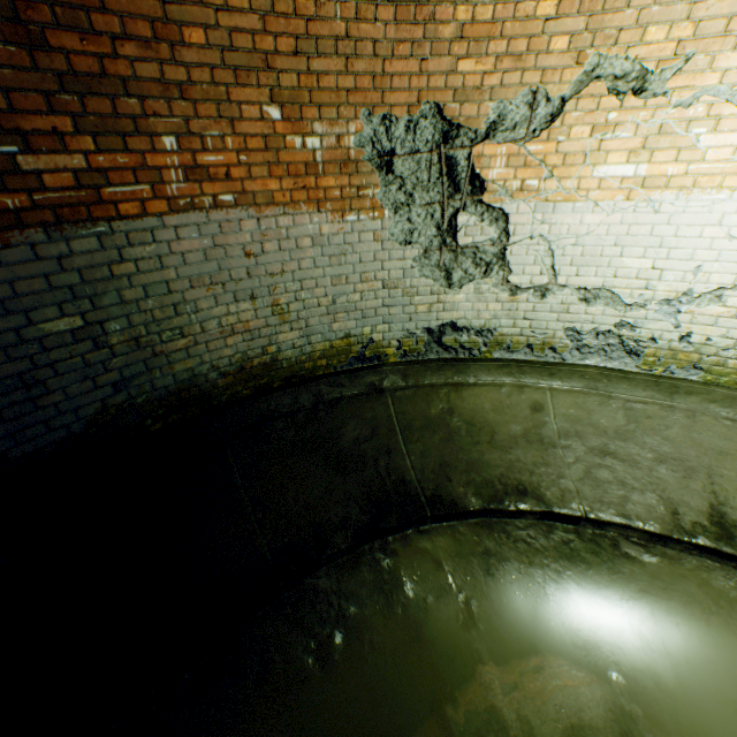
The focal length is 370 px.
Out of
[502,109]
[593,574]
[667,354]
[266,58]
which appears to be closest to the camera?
[266,58]

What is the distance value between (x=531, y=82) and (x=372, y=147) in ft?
4.18

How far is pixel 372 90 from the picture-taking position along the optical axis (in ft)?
9.09

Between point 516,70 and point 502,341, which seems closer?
point 516,70

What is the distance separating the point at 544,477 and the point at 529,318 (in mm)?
1563

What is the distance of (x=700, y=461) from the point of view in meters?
3.22

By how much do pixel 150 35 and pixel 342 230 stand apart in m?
1.68

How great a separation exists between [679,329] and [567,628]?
2.77 metres

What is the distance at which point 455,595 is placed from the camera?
8.34 ft

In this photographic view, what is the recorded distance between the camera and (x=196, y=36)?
2227mm

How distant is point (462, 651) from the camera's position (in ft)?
7.39

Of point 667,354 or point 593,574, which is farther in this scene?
point 667,354

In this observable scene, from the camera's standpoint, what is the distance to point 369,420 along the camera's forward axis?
375cm

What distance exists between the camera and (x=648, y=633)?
7.55ft

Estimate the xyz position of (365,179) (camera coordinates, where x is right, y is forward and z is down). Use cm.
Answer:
(-2, 310, -159)

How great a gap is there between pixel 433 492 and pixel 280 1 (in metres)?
3.64

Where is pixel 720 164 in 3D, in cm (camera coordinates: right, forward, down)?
(264, 277, -154)

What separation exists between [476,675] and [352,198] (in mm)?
3476

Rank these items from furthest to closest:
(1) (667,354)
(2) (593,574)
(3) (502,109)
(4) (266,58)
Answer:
(1) (667,354) > (3) (502,109) > (2) (593,574) > (4) (266,58)

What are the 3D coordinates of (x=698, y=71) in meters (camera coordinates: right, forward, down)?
(2.29, 2.56, -2.06)

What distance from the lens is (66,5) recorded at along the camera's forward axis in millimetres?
1870

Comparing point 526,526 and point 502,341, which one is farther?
point 502,341

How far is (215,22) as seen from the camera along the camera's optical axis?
2.22 metres
